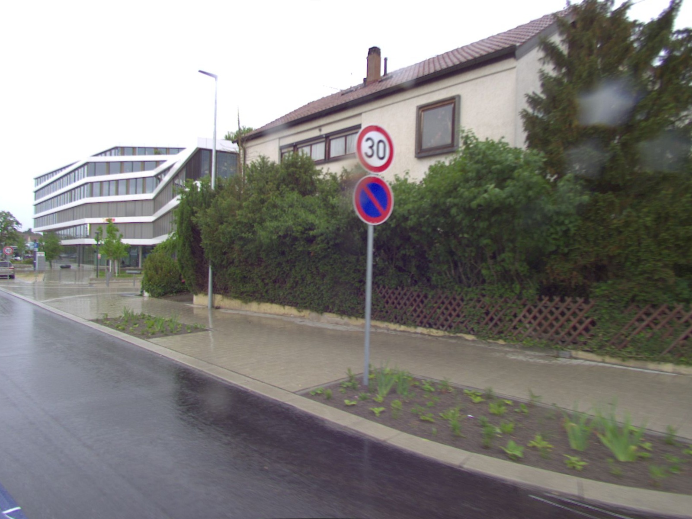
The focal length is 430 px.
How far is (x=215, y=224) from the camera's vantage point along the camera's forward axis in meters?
13.1

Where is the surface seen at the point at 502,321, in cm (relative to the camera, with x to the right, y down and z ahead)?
(282, 110, 802)

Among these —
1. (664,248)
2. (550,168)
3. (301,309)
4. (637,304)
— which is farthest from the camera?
(301,309)

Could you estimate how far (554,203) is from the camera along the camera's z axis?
6.32 m

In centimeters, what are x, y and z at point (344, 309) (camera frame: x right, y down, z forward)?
(-5, 117, 1040)

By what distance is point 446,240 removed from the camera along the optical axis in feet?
26.5

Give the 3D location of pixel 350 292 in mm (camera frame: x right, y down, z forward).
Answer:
(90, 748, 10067)

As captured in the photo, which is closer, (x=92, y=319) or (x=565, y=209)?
(x=565, y=209)

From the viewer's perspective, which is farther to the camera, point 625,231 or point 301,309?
point 301,309

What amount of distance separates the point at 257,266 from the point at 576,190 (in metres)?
8.67

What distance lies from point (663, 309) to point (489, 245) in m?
2.46

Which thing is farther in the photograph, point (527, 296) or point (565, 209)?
point (527, 296)

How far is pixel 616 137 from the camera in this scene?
6610 mm

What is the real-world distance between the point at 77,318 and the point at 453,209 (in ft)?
35.2

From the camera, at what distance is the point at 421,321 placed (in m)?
8.82

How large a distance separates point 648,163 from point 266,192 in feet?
28.9

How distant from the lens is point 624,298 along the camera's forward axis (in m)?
6.43

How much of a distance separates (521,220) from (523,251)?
495 mm

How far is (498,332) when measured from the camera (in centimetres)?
765

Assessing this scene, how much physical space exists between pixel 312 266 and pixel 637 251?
652 cm

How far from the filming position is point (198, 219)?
13822mm

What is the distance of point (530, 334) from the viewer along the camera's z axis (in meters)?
7.40

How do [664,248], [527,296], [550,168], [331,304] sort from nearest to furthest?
[664,248] → [550,168] → [527,296] → [331,304]
